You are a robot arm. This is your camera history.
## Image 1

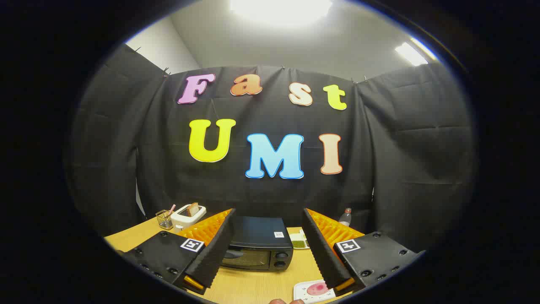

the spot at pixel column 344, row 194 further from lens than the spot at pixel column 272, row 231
Yes
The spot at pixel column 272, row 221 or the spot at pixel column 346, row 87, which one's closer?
spot at pixel column 272, row 221
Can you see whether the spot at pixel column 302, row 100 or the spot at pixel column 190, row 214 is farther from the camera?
spot at pixel column 302, row 100
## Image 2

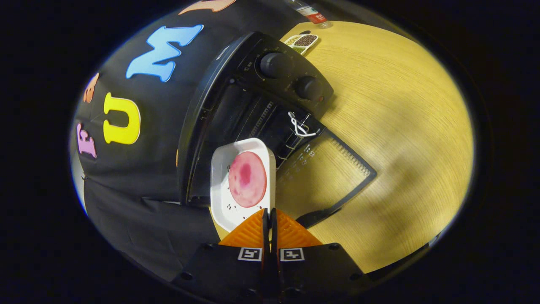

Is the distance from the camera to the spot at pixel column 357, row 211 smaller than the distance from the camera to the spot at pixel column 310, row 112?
Yes
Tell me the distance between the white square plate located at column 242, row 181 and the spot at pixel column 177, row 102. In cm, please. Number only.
54.3
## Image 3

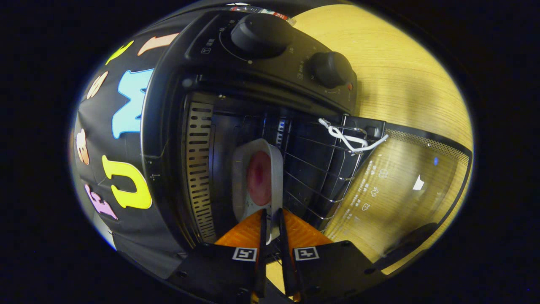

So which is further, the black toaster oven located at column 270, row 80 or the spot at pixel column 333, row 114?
spot at pixel column 333, row 114
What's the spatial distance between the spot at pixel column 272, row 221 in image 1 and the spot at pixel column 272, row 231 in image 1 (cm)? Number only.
8.0
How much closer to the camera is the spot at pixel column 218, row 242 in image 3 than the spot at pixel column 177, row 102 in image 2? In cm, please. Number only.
36.4
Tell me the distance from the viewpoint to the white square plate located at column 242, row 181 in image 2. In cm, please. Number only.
18.0
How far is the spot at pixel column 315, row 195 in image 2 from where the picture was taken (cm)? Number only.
21.5
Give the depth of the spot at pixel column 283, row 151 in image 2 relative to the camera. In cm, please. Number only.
23.2
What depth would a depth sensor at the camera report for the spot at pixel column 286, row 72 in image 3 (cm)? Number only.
7.2
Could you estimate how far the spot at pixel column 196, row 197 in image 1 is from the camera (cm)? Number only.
68.8
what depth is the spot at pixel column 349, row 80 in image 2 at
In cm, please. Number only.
18.9
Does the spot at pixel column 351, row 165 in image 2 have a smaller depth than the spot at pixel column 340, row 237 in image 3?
No
